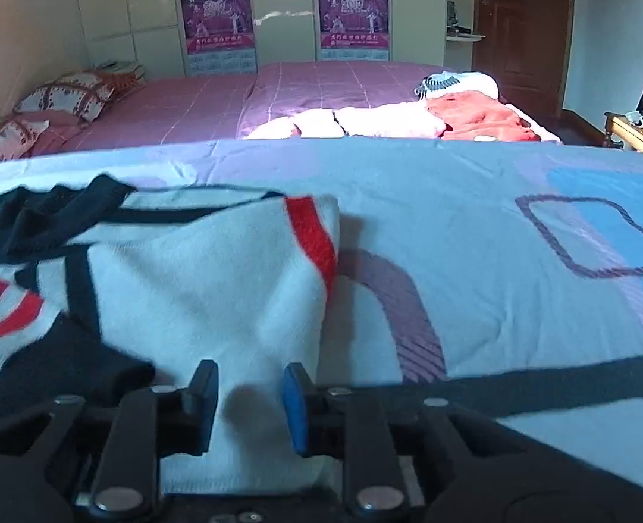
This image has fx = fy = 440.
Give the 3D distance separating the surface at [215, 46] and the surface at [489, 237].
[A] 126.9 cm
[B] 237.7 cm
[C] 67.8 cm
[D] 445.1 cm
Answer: B
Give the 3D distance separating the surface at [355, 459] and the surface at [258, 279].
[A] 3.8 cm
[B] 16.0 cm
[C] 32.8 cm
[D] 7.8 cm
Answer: B
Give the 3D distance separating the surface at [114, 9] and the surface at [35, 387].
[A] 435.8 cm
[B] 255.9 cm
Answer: B
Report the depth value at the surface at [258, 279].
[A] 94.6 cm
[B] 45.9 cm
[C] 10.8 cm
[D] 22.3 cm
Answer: D
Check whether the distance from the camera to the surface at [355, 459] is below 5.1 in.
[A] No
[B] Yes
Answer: B
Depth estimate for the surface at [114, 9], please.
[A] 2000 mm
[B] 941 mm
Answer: A
